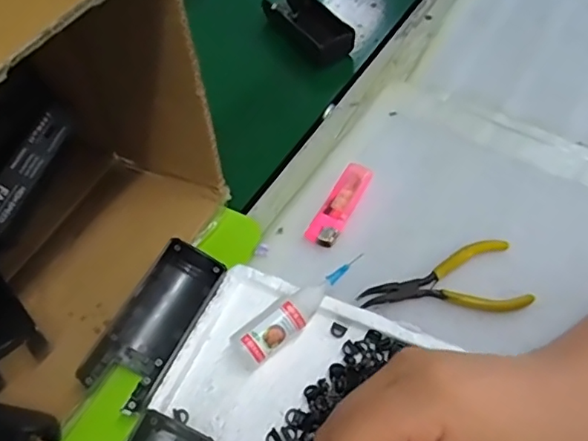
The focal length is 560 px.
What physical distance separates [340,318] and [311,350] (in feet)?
0.092

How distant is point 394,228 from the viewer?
1.399 feet

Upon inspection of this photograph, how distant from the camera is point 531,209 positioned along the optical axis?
0.436 m

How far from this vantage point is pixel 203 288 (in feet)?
1.276

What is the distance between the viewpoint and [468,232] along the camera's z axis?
1.386 ft

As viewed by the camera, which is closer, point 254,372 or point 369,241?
point 254,372

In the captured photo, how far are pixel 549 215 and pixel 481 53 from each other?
189mm

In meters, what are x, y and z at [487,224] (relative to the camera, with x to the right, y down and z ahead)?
(0.147, 0.003, 0.425)

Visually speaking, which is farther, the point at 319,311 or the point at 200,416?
the point at 319,311

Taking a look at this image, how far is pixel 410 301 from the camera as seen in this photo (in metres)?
0.387

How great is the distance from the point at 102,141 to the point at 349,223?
210 mm

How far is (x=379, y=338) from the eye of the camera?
358mm

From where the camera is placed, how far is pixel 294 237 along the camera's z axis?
42.0 centimetres

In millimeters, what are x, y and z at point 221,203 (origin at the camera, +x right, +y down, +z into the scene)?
(-55, -13, 425)

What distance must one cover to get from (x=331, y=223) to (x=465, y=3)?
0.317 m

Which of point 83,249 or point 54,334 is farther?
point 83,249

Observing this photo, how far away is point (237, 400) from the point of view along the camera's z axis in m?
0.339

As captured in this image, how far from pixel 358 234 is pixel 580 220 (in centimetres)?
17.4

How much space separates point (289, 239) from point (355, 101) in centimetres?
16.6

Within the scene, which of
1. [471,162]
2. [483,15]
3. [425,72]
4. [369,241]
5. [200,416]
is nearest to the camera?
[200,416]

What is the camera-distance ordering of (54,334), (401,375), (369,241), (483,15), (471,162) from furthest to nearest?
1. (483,15)
2. (471,162)
3. (369,241)
4. (54,334)
5. (401,375)

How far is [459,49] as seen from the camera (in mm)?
544

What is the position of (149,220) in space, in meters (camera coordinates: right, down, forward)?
(-0.110, 0.000, 0.426)
